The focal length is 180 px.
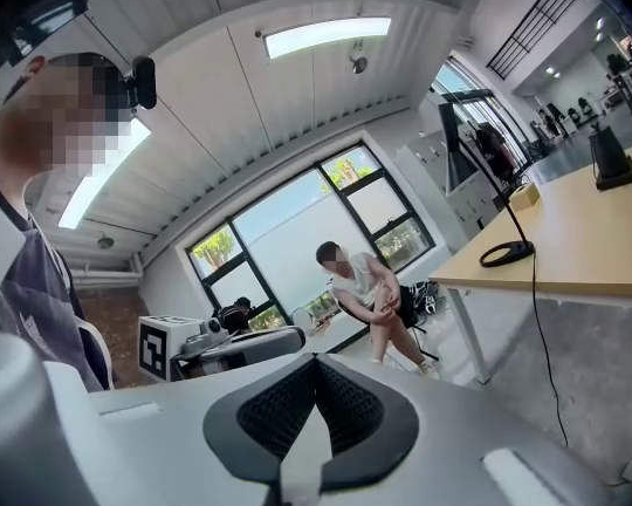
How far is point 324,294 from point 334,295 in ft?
3.954

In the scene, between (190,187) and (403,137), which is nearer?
(190,187)

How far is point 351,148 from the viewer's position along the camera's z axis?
9.137 ft

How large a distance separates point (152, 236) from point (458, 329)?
400.7 centimetres

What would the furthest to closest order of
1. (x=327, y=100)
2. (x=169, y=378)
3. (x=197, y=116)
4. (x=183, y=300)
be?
(x=183, y=300) → (x=327, y=100) → (x=197, y=116) → (x=169, y=378)

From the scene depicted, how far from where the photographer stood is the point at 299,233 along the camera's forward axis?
2.649 meters

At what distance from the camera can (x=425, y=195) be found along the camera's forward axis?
2220mm

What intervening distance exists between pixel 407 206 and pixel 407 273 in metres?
1.116

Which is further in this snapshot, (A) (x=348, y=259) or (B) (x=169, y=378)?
(A) (x=348, y=259)

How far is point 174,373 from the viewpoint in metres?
0.118

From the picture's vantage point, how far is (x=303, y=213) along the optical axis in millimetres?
2687

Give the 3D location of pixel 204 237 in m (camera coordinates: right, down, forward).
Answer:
(-1.819, -0.277, 2.608)

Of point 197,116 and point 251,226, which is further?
point 251,226

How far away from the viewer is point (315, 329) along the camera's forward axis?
225.2 cm

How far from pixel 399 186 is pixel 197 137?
2.825 m

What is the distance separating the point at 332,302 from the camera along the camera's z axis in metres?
2.496

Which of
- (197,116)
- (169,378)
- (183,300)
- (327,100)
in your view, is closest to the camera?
(169,378)

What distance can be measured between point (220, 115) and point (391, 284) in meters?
2.161

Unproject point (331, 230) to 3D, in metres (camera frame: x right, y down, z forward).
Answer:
(0.239, -0.346, 2.659)

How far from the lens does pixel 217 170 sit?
2.039m

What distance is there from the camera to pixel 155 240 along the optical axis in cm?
224.7

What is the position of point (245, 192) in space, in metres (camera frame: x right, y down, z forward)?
(-1.016, -0.878, 2.400)

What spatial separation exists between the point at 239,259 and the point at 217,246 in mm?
462
